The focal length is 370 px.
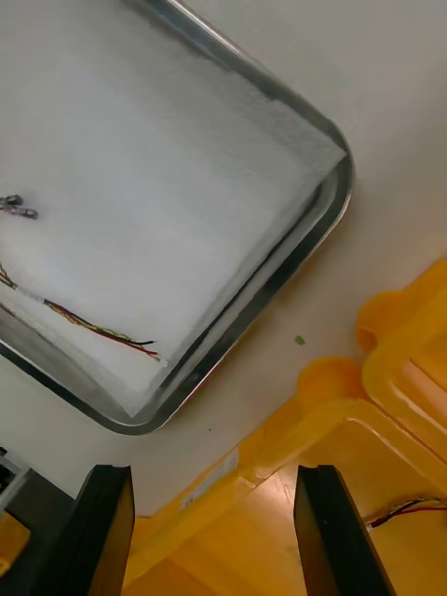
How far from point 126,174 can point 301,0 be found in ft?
0.458

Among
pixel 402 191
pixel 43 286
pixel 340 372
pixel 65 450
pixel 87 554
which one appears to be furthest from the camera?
pixel 65 450

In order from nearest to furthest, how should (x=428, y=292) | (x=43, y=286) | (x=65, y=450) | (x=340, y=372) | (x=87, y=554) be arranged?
(x=87, y=554), (x=428, y=292), (x=340, y=372), (x=43, y=286), (x=65, y=450)

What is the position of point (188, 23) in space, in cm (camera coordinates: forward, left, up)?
(20.4, 1.5, 15.4)

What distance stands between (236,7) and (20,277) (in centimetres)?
23.2

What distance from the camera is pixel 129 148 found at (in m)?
0.235

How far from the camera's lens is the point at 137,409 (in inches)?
11.03

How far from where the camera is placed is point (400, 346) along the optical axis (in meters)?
0.182

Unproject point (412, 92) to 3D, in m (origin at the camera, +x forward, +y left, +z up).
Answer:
(0.203, -0.110, 0.115)

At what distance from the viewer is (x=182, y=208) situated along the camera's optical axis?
24.1cm

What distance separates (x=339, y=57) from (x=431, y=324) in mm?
154

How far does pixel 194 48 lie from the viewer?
8.31 inches

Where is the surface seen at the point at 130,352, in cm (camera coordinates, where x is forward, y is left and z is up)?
(28.3, 6.5, -4.2)

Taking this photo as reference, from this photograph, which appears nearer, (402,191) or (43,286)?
(402,191)

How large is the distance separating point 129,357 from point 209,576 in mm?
251

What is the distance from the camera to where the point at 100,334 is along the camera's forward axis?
28.4 cm

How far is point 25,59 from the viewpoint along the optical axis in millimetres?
229

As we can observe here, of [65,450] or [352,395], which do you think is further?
[65,450]

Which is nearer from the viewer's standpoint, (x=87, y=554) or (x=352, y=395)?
(x=87, y=554)

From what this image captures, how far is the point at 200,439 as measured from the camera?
1.016 ft

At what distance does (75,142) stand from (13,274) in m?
0.114

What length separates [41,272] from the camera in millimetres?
276

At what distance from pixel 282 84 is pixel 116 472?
0.203 meters
